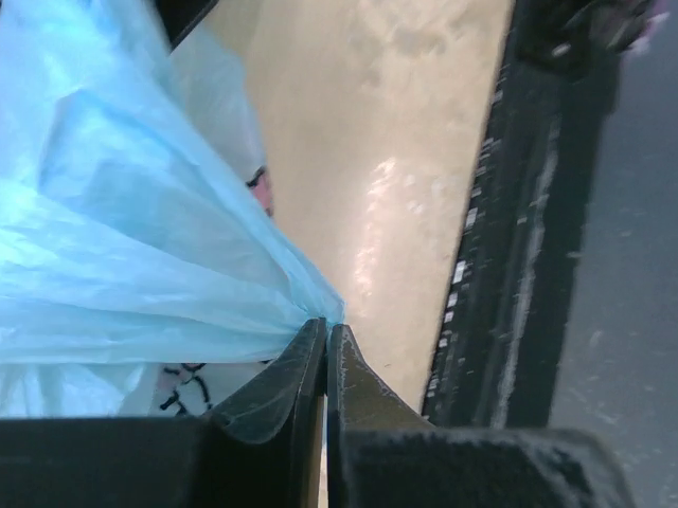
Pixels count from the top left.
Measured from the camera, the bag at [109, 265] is 99 mm away.
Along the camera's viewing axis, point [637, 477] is 382 mm out.
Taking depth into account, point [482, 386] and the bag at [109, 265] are 321 mm apart.
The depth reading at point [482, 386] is 355 mm.
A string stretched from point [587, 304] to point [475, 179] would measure 148 mm.
